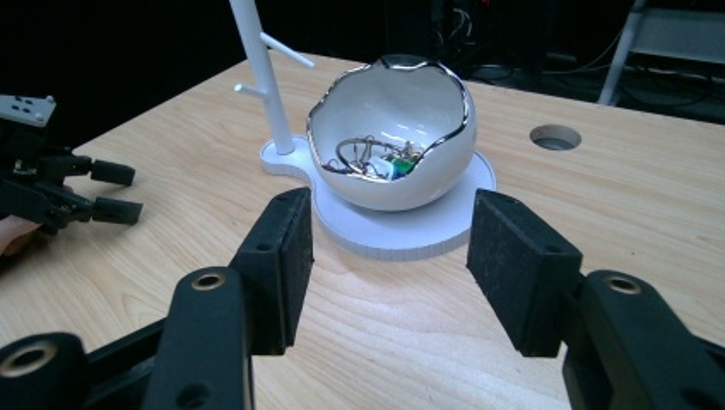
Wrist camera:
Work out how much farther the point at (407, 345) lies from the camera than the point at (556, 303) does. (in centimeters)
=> 17.1 cm.
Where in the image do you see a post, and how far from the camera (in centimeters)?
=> (257, 69), 34.7 cm
